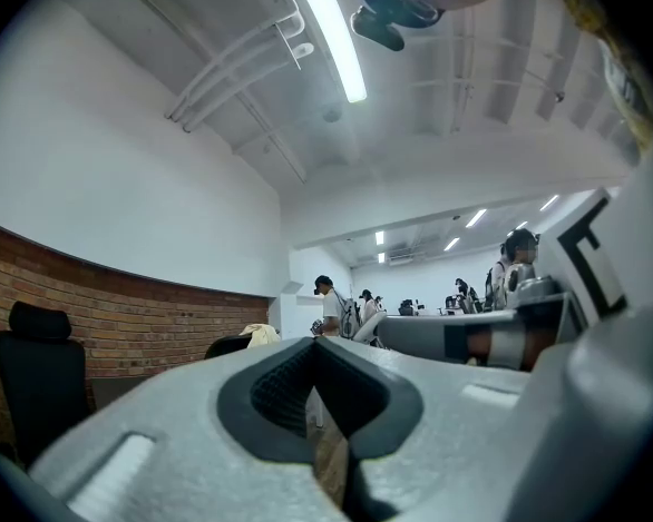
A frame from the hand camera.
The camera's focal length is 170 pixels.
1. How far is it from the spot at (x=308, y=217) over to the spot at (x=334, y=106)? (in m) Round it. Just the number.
1.5
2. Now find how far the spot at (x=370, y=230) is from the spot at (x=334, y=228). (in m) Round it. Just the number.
0.5
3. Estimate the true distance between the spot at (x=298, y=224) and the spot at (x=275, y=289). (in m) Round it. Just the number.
1.0
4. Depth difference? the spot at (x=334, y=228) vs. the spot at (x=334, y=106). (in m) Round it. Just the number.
1.0
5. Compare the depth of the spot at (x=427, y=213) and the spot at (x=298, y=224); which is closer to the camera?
spot at (x=427, y=213)
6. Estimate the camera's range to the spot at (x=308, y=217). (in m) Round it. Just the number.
2.4
